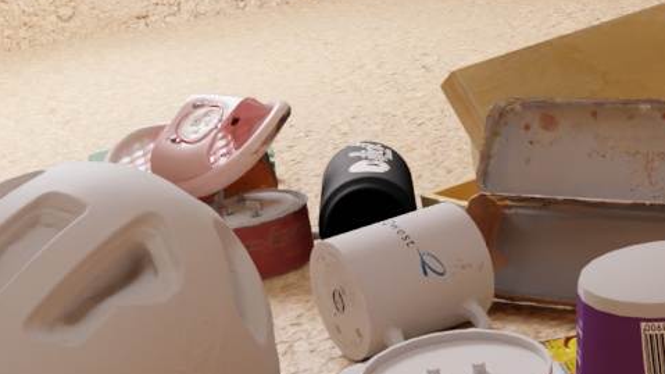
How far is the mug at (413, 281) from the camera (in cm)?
85.3
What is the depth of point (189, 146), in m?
1.098
